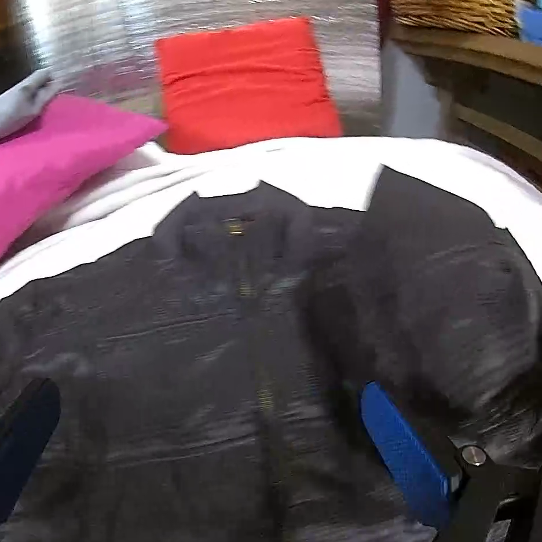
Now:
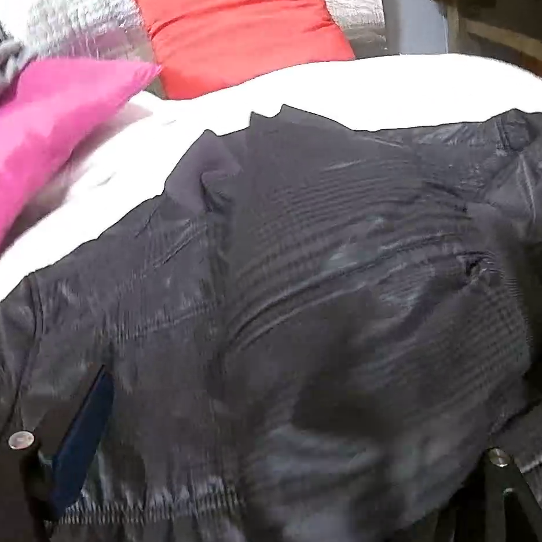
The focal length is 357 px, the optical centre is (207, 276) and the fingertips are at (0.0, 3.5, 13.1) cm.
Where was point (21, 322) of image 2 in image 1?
[22, 317]
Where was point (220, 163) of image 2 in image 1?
[199, 220]
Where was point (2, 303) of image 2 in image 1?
[8, 300]
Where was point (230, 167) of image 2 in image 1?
[206, 224]
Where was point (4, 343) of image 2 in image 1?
[6, 330]
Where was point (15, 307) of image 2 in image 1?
[19, 305]
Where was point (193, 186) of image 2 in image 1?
[174, 235]
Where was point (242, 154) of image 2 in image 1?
[219, 216]
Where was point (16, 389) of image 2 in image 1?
[13, 367]
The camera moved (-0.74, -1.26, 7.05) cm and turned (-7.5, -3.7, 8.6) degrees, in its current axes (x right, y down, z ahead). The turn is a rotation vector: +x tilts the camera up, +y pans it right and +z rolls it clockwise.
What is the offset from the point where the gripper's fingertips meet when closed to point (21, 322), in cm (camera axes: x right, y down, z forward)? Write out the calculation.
Same point in image 1: (22, 317)
Lens distortion: significant, but it mostly cancels in the depth
Corrected for the turn = (22, 317) rotated by (7.5, 3.7, -8.6) degrees = (56, 294)
Parallax in x = 56 - 21 = 35 px
Pixels from centre = 56 - 207 = -151 px
Depth = (focal length × move right - pixels from centre × move ahead) / parallax = (357 × (-0.74) - (-151) × 7.05) / 35 = (-264.18 - (-1064.55)) / 35 = 800.37 / 35 = 22.9 cm
Right of the camera ≈ -13.3 cm
Down from the camera ≈ 3.3 cm
From the fingertips = (right, down, depth) - fingertips = (-13.3, 3.3, 22.9) - (0.0, 3.5, 13.1) = (-13.3, -0.2, 9.8) cm
Between the fingers? no
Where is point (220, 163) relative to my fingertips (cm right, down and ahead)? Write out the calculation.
Same point in image 1: (199, 220)
Lens distortion: small
Corrected for the turn = (199, 220) rotated by (7.5, 3.7, -8.6) degrees = (210, 171)
Parallax in x = 210 - 220 = -10 px
Pixels from centre = 210 - 207 = 3 px
Depth = (focal length × move right - pixels from centre × move ahead) / parallax = (357 × (-0.74) - 3 × 7.05) / (-10) = (-264.18 - 21.15) / (-10) = -285.33 / (-10) = 28.5 cm
Right of the camera ≈ 1.1 cm
Down from the camera ≈ -9.4 cm
From the fingertips = (right, down, depth) - fingertips = (1.1, -9.4, 28.5) - (0.0, 3.5, 13.1) = (1.1, -12.9, 15.4) cm
Between the fingers? no
